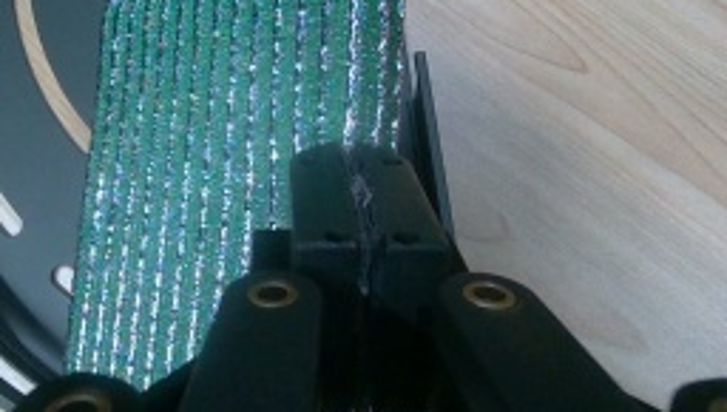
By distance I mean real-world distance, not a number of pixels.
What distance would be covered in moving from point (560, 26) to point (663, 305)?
98 mm

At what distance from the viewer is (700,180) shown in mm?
212

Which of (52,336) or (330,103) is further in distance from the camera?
(52,336)

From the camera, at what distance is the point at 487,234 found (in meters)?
0.21

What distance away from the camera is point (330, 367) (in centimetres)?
8.3

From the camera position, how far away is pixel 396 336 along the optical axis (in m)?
0.08

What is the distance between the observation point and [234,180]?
0.13 meters

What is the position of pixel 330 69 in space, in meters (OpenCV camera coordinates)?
(-0.006, -0.026, 0.115)

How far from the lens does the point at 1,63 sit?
0.740 feet

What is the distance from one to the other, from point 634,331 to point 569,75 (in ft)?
0.28

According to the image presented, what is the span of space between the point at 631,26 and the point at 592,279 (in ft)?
0.29

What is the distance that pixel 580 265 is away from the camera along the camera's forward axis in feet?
0.68

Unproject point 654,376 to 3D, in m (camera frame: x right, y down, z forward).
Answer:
(0.085, 0.050, 0.199)

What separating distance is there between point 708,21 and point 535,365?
205mm

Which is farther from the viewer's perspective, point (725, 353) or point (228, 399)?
point (725, 353)

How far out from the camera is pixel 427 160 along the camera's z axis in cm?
18.9

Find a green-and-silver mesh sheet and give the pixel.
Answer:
[237,129]

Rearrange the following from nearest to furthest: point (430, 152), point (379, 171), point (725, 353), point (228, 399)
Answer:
1. point (228, 399)
2. point (379, 171)
3. point (430, 152)
4. point (725, 353)
